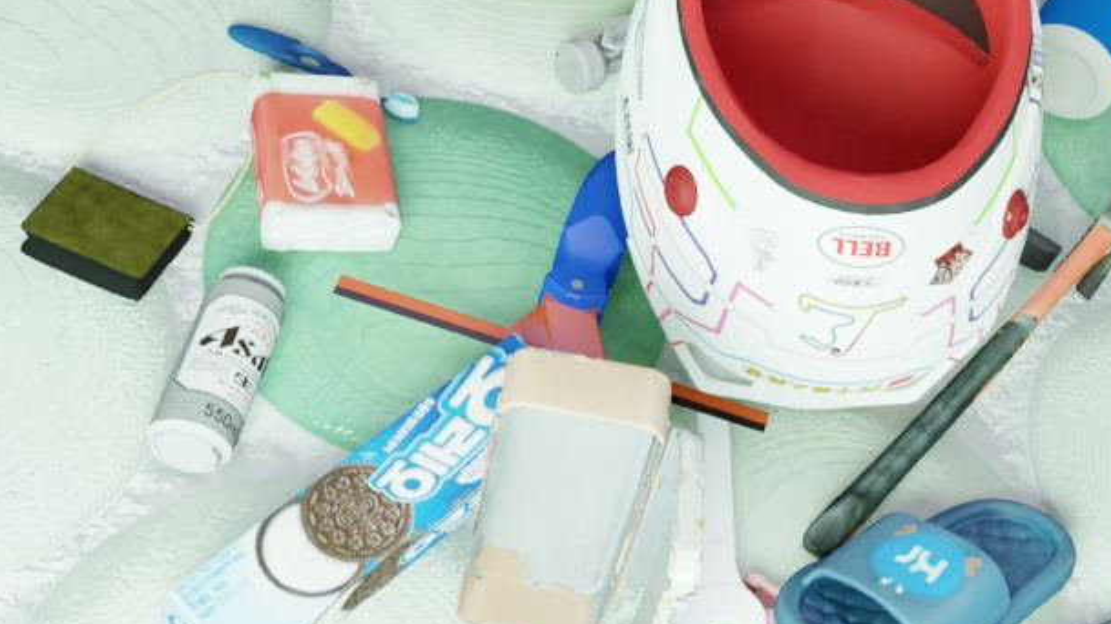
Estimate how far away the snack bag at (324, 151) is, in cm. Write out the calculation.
Edges: (324, 75), (324, 251)
Actual size ≈ 10.3 cm
Size in pixels = 251 − 75 = 176 px
Focal length ≈ 1670 px
Depth = focal length × actual size ÷ size in pixels = 1670 × 10.3 ÷ 176 = 97.7 cm
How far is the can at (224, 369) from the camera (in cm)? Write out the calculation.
Edges: (258, 268), (180, 470)
Actual size ≈ 11.3 cm
Size in pixels = √((258 − 180)² + (470 − 268)²) = 217 px
Depth = focal length × actual size ÷ size in pixels = 1670 × 11.3 ÷ 217 = 87.0 cm
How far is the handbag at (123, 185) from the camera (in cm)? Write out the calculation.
Edges: (233, 70), (73, 278)
Actual size ≈ 15.0 cm
Size in pixels = √((233 − 73)² + (278 − 70)²) = 262 px
Depth = focal length × actual size ÷ size in pixels = 1670 × 15.0 ÷ 262 = 95.6 cm
